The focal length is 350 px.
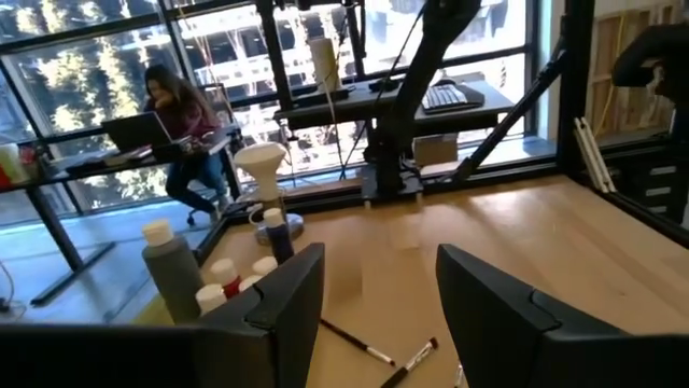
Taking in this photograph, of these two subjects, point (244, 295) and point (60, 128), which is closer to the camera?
point (244, 295)

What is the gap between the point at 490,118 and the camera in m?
1.033

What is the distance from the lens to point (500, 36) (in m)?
3.038

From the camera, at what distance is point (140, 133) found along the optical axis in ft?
6.589

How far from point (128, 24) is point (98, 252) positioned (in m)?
1.888

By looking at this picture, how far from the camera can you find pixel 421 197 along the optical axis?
28.19 inches

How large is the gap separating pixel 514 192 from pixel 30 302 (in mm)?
2863

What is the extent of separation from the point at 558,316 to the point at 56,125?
420.3cm

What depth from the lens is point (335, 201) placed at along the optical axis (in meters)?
0.748

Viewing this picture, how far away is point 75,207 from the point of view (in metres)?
3.474

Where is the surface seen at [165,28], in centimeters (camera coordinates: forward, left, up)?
(289.2, 152.9, 141.3)

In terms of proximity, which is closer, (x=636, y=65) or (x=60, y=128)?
(x=636, y=65)

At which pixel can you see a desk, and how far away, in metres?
(90, 169), 1.890 metres

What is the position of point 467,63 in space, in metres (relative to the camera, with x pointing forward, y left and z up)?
(3.148, -1.089, 1.218)

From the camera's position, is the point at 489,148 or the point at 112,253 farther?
the point at 112,253

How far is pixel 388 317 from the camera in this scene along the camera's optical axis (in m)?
0.427

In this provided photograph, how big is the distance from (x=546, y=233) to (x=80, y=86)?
3.824 metres

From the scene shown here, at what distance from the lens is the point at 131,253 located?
262.9cm
